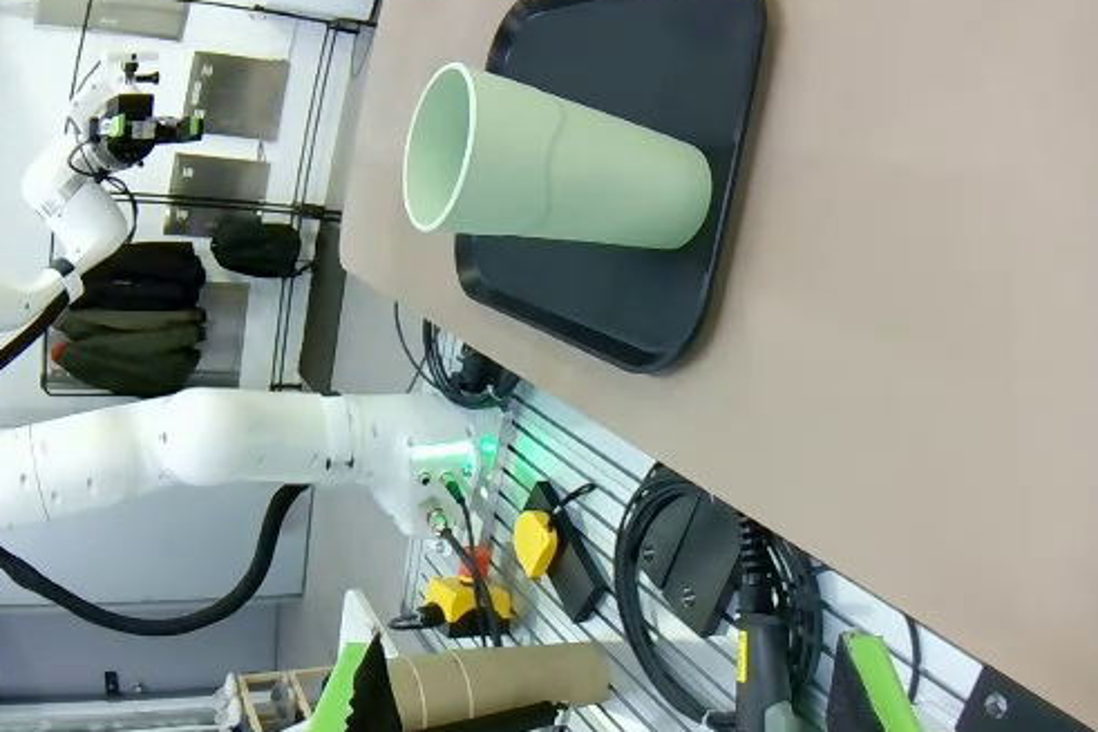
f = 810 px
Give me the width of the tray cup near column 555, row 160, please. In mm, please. ~76mm
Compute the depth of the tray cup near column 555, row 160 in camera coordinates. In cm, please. ~38.4cm
